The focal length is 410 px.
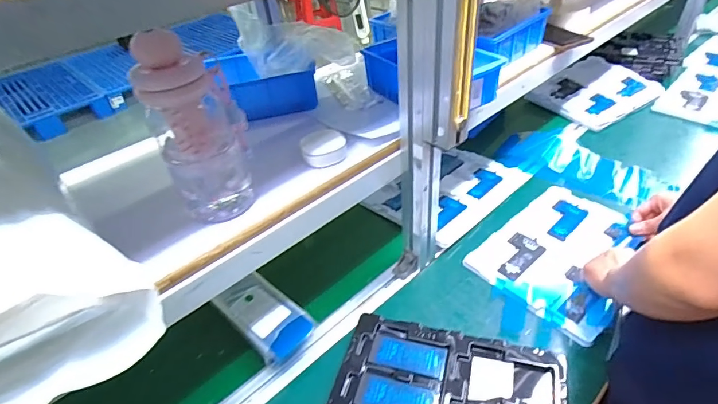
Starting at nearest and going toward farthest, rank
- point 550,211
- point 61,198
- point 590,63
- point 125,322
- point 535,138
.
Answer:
1. point 125,322
2. point 61,198
3. point 550,211
4. point 535,138
5. point 590,63

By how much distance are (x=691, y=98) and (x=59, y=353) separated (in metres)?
1.351

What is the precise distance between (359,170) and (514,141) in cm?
61.0

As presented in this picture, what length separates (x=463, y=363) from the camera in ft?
1.713

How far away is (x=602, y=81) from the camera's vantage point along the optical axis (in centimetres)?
109.2

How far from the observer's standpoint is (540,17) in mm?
736

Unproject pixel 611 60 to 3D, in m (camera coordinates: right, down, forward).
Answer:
(0.745, -0.416, 1.184)

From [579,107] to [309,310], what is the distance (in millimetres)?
852

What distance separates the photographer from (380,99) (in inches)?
26.18

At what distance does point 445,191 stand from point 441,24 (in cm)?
43.9

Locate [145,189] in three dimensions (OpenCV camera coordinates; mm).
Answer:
(-318, -18, 631)

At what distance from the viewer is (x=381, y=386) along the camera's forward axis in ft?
1.679

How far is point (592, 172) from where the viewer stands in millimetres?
796

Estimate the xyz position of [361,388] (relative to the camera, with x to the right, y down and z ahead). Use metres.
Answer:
(0.004, 0.236, 0.512)

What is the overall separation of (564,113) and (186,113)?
91.9cm

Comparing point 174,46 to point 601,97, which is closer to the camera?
point 174,46

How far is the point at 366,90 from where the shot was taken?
2.260 ft

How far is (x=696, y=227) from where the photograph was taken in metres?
0.279

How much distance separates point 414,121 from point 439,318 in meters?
0.294

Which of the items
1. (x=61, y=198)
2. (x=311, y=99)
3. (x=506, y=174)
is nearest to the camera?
(x=61, y=198)

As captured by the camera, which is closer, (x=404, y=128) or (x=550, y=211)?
(x=404, y=128)

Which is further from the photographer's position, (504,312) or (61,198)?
(504,312)

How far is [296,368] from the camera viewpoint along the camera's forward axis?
0.559 metres
